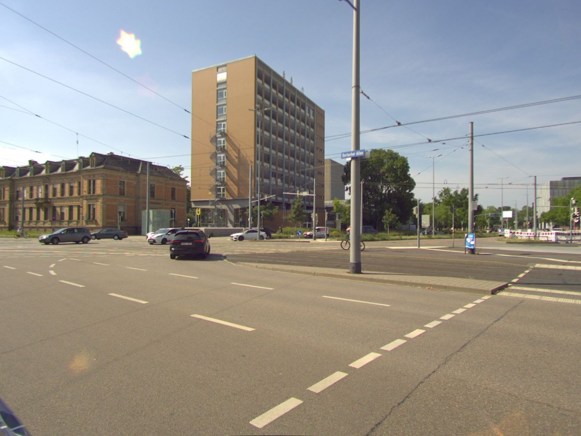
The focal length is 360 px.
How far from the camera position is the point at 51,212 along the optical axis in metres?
66.3

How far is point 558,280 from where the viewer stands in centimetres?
1204

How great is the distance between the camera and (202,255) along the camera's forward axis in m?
16.9

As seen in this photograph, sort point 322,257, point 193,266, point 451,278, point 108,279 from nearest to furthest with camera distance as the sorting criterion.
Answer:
point 108,279 < point 451,278 < point 193,266 < point 322,257

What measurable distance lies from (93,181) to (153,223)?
13.5 metres

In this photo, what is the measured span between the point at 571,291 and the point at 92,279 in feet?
42.6

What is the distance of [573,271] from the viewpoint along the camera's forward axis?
1456cm

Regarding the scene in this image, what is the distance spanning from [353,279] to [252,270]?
13.8ft

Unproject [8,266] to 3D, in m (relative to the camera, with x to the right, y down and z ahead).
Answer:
(-11.40, 1.90, 14.18)

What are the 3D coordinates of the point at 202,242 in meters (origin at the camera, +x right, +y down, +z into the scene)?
(-4.16, 1.13, 17.00)

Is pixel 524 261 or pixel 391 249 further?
pixel 391 249

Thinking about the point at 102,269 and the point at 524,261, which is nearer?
the point at 102,269

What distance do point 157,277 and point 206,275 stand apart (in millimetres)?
1624

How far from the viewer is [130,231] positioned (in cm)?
6339

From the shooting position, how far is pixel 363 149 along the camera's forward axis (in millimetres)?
11464

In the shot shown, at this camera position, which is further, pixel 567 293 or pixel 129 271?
pixel 129 271

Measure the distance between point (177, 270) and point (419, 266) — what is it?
10310 millimetres

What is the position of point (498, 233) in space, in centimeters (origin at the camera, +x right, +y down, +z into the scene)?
(3777, 269, 6787)

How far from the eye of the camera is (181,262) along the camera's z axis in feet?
56.0

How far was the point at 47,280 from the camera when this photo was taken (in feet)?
32.4

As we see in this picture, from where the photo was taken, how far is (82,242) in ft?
107

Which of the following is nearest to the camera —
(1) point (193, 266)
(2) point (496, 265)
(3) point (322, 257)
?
(1) point (193, 266)

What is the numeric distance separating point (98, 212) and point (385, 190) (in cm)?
5732
